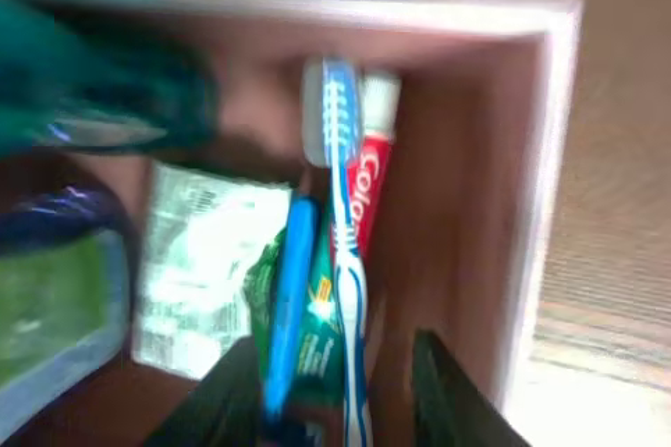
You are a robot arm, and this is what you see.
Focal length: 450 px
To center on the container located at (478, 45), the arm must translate right.
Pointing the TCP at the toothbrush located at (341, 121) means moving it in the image up.
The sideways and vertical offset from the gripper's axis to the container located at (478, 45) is 4cm to the right and 6cm up.
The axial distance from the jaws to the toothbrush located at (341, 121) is 8cm.
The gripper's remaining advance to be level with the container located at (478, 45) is 6cm.
